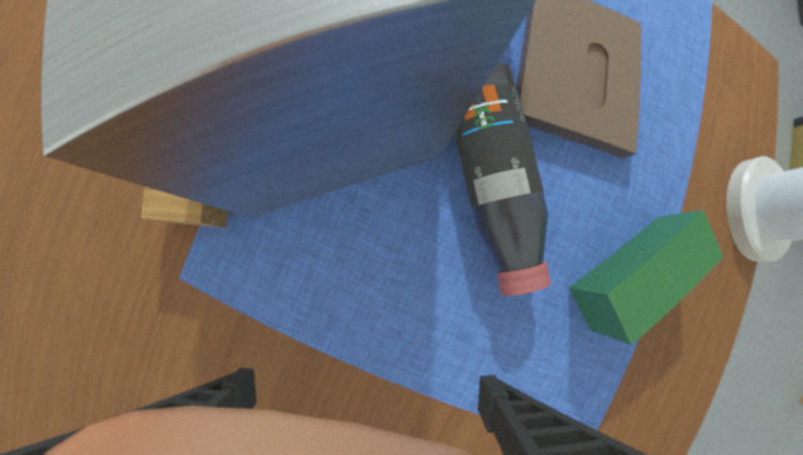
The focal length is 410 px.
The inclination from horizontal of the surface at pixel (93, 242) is 0°.
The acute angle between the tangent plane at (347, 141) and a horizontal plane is 90°.
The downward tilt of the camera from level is 86°.
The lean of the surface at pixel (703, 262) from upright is 90°.
